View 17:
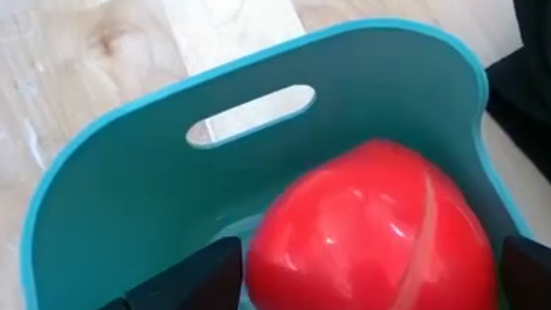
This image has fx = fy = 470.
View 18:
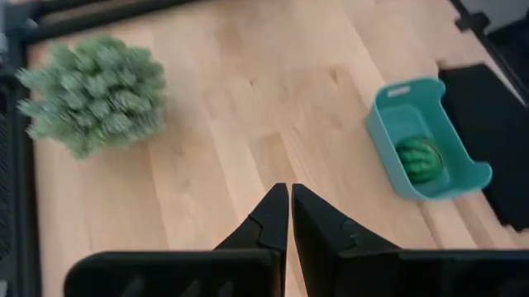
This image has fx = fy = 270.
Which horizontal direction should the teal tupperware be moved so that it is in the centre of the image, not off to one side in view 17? right
